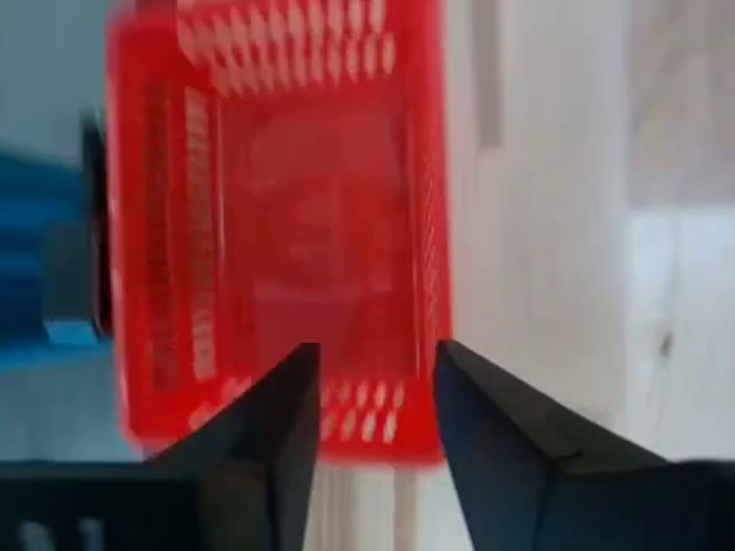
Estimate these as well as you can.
Of the spot at pixel [323, 120] and the spot at pixel [112, 522], which sits deeper in the scene?
[A] the spot at pixel [112, 522]
[B] the spot at pixel [323, 120]
=> [B] the spot at pixel [323, 120]
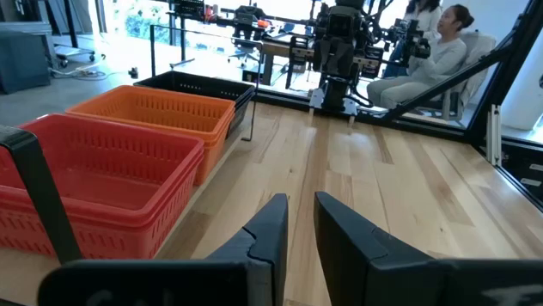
Of the spot at pixel [125, 32] and the spot at pixel [443, 176], which sits deeper in the scene?
[A] the spot at pixel [125, 32]
[B] the spot at pixel [443, 176]
=> [A] the spot at pixel [125, 32]
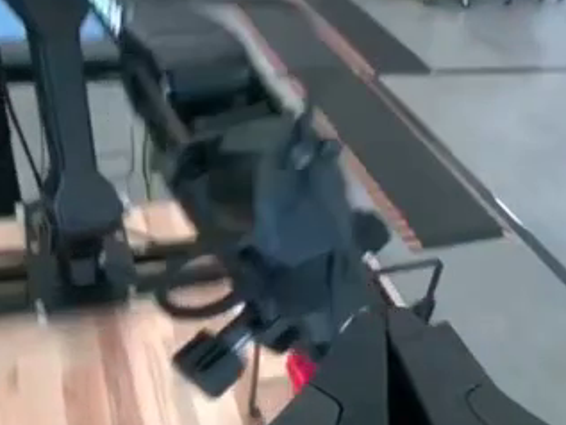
Of the spot at pixel [20, 213] and the spot at pixel [409, 195], which sits deeper in the scene?
[A] the spot at pixel [20, 213]
[B] the spot at pixel [409, 195]
=> [B] the spot at pixel [409, 195]
